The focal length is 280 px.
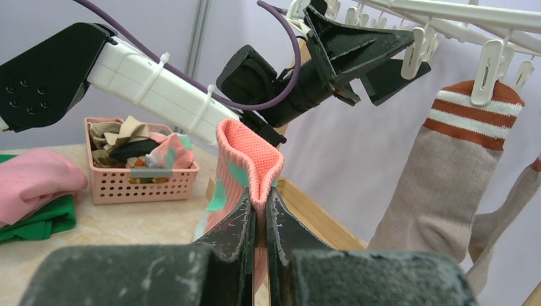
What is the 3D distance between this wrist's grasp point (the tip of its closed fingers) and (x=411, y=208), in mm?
200

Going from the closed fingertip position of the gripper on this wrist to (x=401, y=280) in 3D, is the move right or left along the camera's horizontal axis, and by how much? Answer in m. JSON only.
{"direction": "right", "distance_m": 0.019}

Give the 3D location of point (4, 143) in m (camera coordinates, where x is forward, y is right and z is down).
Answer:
(0.633, -0.618, -0.027)

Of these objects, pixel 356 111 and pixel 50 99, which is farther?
pixel 356 111

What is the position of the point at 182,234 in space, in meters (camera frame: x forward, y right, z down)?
(0.525, -0.168, 0.151)

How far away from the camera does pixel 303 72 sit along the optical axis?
0.354m

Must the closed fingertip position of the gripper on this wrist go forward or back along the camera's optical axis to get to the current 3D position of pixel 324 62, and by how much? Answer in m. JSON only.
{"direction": "forward", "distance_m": 0.144}

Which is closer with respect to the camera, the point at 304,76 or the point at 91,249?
the point at 91,249

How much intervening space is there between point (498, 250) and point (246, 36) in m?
0.830

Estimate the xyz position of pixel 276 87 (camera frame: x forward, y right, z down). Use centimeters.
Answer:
(37.2, 0.8, -9.1)

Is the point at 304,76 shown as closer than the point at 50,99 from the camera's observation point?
No

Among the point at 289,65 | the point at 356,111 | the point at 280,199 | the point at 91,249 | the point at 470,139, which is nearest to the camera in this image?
the point at 91,249

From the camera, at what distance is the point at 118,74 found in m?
0.295

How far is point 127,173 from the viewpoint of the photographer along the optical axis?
0.526 m

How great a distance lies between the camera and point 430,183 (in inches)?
10.48

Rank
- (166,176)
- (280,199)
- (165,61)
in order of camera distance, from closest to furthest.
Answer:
(280,199)
(165,61)
(166,176)

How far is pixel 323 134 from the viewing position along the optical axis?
754mm

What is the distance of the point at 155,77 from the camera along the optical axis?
31.0 centimetres

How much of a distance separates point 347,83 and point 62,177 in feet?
1.616

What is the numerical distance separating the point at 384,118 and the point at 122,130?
1.966ft

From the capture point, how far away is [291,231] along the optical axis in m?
0.086

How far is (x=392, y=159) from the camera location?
2.180ft

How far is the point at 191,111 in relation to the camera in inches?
13.29

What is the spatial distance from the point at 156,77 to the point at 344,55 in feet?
0.684

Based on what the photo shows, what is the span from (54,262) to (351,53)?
30.2 cm

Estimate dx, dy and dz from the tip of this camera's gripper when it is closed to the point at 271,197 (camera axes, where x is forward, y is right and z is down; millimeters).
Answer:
(-25, 4, -1)

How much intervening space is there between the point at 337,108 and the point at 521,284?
53.2 centimetres
